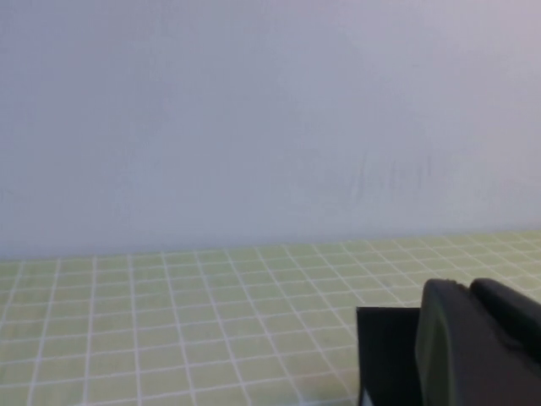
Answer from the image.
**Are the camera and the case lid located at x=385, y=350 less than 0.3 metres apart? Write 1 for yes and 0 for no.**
0

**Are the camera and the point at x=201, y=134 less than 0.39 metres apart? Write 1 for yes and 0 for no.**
0

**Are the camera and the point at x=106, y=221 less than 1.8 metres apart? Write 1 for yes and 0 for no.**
1

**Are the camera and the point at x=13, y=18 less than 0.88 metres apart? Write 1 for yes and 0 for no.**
1

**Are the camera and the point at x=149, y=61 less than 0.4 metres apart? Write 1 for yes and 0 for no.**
0

